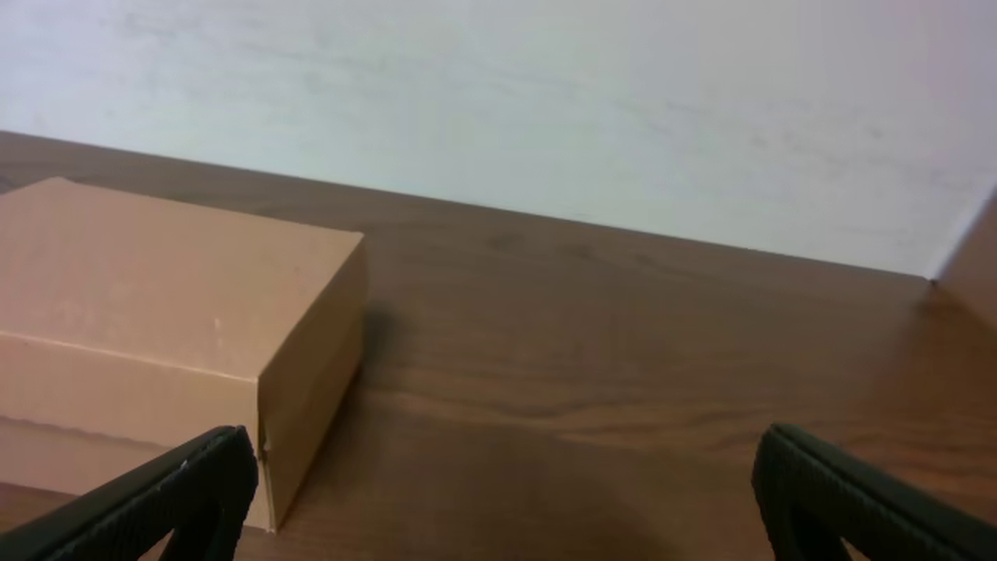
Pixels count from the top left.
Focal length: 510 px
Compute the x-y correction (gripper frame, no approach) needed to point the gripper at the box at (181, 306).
left: 136 millimetres / down: 30 millimetres
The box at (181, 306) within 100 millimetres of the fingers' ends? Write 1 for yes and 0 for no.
0
